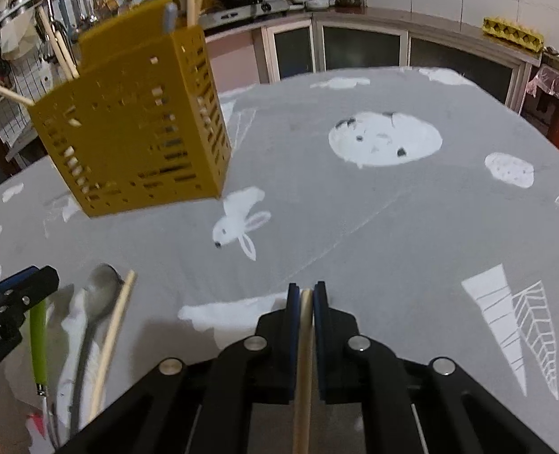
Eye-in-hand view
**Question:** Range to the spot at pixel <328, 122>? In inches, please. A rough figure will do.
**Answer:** 10 inches.

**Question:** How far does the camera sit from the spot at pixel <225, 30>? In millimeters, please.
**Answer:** 931 millimeters.

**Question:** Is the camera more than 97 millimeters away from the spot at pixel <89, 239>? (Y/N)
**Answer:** Y.

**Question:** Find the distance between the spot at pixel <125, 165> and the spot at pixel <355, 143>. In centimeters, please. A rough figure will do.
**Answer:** 20 centimeters.

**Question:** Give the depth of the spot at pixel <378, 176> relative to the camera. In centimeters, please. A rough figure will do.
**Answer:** 20 centimeters.

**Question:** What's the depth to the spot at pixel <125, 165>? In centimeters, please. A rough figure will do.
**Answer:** 19 centimeters.

